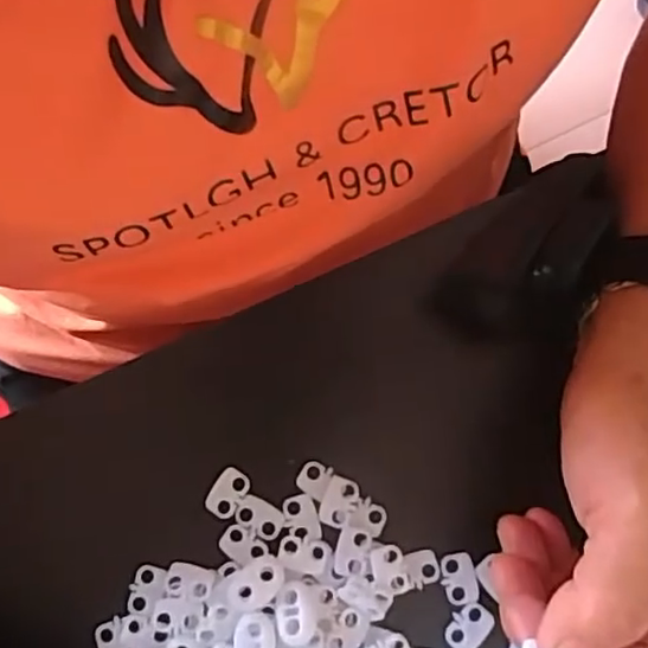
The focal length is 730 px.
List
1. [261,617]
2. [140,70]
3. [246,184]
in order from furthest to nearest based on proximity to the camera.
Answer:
[261,617] > [246,184] > [140,70]

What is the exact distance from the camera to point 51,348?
0.402m

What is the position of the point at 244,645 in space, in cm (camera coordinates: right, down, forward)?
(-2.9, 11.7, 26.7)

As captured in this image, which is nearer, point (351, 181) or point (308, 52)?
point (308, 52)

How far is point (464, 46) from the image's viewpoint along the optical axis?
0.730 feet

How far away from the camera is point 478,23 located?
8.61 inches

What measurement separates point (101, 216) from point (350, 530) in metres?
0.148

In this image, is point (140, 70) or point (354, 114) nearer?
point (140, 70)

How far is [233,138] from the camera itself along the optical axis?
22.7 cm

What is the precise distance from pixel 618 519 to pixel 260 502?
0.137m

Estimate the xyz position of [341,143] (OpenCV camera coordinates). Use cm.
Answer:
(0.6, -6.1, 24.6)

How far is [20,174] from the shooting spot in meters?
0.211

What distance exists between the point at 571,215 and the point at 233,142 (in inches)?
4.76

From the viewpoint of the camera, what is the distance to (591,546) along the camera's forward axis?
7.89 inches

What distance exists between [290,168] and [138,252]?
0.062 meters

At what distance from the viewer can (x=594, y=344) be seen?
9.37 inches

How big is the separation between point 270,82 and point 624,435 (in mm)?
143

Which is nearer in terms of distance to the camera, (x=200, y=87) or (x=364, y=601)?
(x=200, y=87)

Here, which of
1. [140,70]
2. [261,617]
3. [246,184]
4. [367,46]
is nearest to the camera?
[140,70]

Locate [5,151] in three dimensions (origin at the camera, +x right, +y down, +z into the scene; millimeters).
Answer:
(-90, -49, 204)

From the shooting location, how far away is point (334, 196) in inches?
10.38

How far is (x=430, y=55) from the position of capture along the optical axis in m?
0.223

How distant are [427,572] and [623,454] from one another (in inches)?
4.34
